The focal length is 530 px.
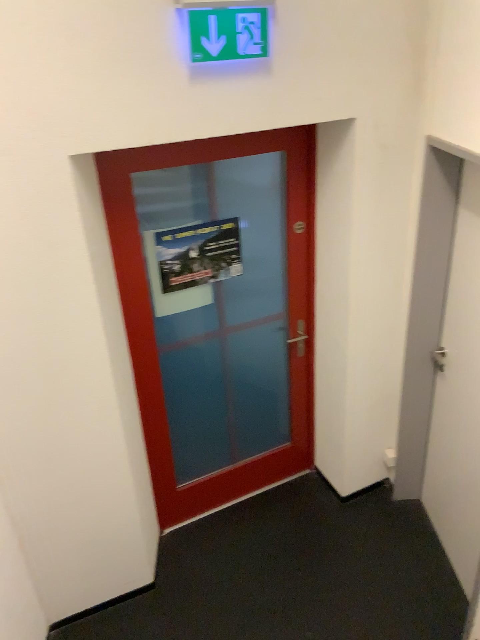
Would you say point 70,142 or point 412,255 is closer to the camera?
point 70,142

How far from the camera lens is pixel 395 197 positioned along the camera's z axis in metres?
2.45

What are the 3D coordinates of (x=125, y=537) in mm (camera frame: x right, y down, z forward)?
(-532, 1049, 2480)

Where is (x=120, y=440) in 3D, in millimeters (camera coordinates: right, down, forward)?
(-513, 548, 2289)

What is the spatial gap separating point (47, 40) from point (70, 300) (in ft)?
2.76

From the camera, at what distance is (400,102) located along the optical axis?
227 cm

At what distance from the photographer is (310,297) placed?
2.80 meters

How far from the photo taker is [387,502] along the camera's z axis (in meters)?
3.05

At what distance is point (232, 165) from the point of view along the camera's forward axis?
2391 millimetres

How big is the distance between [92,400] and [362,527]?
1697 millimetres

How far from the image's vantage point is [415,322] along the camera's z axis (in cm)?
262

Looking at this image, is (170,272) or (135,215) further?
(170,272)

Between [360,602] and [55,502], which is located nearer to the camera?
[55,502]

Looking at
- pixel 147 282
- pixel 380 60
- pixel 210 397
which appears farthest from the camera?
pixel 210 397

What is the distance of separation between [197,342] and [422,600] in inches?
64.1

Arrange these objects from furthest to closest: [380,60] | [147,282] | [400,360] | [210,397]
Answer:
[210,397] → [400,360] → [147,282] → [380,60]

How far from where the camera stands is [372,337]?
275 centimetres

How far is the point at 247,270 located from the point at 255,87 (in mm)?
981

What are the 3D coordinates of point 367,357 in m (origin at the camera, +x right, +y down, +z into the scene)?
(0.67, 0.23, 2.78)

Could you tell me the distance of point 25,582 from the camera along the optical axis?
2264mm

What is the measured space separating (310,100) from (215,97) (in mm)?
404

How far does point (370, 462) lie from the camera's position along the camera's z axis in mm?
3053

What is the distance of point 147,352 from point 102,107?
1.20 m
